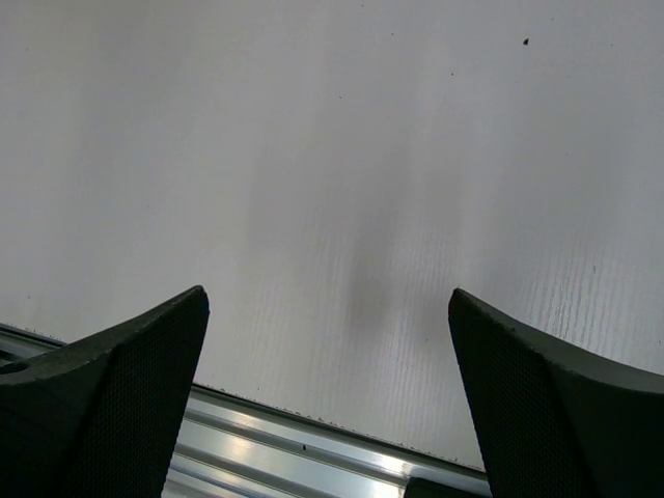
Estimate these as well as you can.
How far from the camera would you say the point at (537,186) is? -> Roughly 26.0 centimetres.
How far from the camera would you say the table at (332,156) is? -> Roughly 30.4 centimetres.
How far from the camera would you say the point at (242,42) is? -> Roughly 33.4 centimetres.
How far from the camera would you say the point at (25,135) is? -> Roughly 40.6 centimetres.
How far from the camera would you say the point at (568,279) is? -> Roughly 25.2 centimetres.
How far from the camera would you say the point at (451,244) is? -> Roughly 27.4 centimetres.
